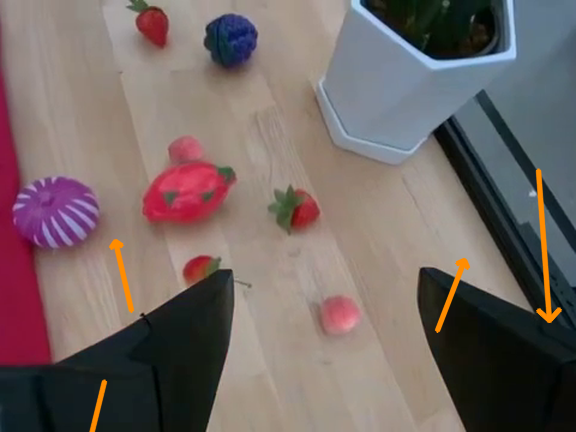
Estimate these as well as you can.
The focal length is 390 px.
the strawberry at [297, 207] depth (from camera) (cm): 32.7
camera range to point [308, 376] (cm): 29.9
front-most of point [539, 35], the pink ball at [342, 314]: pink ball at [342, 314]
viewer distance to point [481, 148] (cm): 158.9
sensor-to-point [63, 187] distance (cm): 28.1
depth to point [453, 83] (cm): 28.8
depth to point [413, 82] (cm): 28.4
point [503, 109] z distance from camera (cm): 171.6
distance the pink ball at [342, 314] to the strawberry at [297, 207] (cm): 9.4
